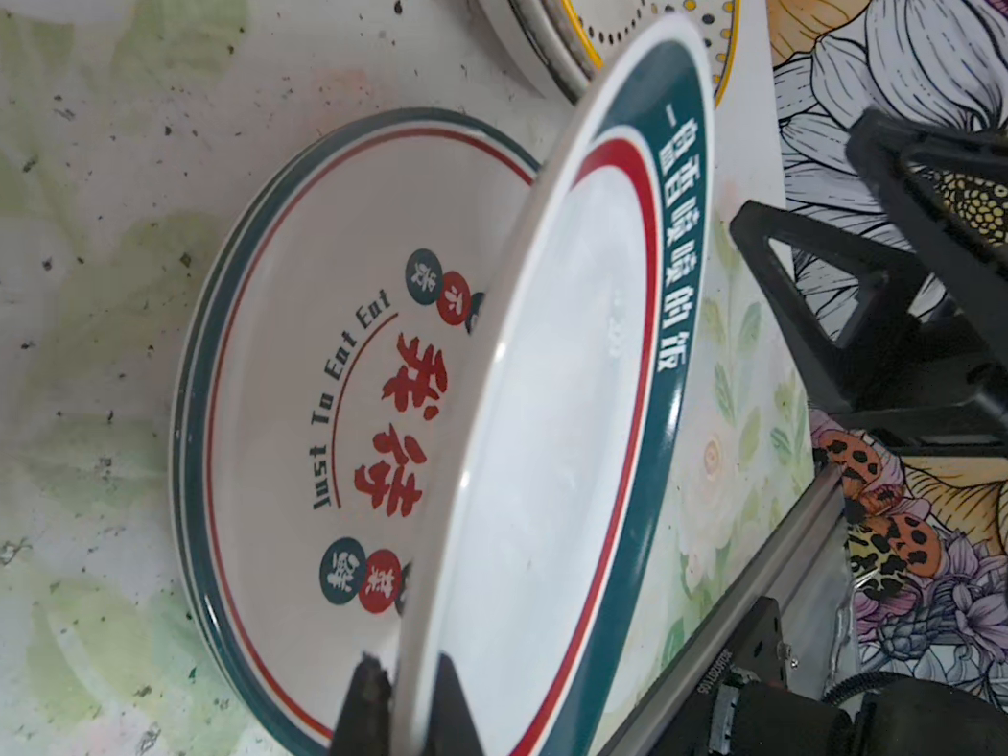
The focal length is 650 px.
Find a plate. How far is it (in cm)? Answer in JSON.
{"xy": [329, 361], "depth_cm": 20.0}
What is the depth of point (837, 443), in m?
0.61
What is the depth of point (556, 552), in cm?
16.7
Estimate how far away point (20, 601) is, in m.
0.15
